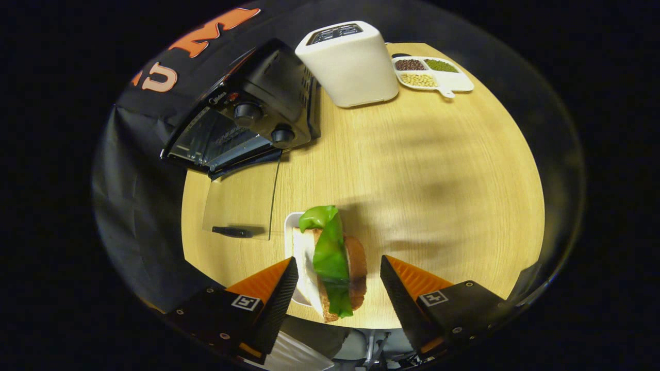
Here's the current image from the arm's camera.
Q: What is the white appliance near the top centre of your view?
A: A toaster
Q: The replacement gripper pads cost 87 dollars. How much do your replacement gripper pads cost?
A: 87 dollars
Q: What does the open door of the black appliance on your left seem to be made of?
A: It seems to be made mostly of clear glass.
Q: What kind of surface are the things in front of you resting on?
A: A light wooden tabletop
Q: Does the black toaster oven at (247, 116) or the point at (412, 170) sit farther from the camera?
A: Farther: the point at (412, 170)
